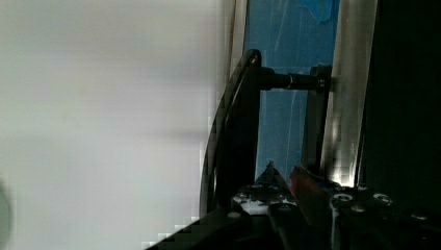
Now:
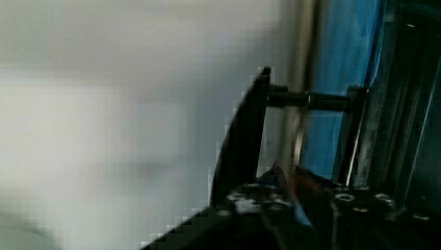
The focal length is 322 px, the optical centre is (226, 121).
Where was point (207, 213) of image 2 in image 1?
on the gripper
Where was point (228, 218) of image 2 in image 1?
on the gripper
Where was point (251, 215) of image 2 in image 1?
on the gripper
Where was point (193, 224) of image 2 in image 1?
on the gripper
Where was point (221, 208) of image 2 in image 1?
on the gripper
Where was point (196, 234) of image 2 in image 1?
on the gripper
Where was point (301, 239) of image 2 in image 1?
on the gripper
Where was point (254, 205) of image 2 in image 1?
on the gripper
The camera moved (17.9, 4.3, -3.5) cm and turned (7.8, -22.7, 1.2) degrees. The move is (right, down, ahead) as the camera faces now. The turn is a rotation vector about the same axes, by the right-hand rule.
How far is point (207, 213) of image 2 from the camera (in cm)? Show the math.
Same point in image 1: it moves with the camera, so can't triangulate
Depth: about 10.7 cm
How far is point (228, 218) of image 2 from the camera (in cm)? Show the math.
Same point in image 1: it moves with the camera, so can't triangulate
Depth: about 10.6 cm
